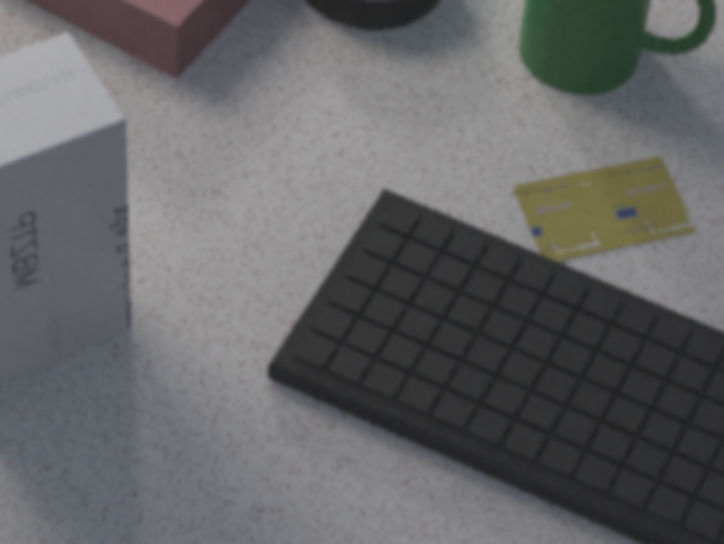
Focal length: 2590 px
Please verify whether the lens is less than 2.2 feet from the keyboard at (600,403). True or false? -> False
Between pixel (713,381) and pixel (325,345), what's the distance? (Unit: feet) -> 0.6 feet
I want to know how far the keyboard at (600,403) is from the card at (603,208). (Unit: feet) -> 0.5 feet
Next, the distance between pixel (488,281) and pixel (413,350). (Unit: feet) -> 0.2 feet
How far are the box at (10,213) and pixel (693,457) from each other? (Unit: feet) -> 1.1 feet
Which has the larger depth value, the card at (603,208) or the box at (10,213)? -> The card
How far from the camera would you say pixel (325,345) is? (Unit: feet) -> 4.2 feet
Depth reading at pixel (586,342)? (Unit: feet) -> 4.2 feet
